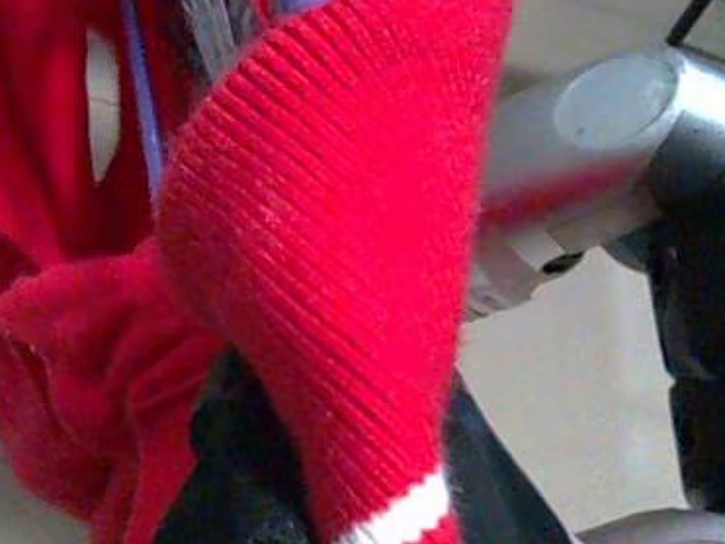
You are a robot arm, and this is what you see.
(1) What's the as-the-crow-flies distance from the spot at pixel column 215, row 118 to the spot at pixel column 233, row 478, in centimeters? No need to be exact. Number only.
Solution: 3
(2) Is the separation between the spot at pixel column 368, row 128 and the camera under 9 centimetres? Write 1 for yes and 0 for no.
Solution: 1
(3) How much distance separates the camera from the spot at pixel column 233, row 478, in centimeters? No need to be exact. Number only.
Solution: 6
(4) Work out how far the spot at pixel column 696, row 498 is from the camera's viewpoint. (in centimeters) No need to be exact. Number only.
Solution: 31
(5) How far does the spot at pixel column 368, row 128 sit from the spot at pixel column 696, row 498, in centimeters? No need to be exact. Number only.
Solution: 30
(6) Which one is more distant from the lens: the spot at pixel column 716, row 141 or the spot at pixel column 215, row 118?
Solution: spot at pixel column 716, row 141
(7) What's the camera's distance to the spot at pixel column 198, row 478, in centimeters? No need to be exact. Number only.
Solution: 6
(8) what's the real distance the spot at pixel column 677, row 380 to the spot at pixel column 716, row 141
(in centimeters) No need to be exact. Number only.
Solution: 9
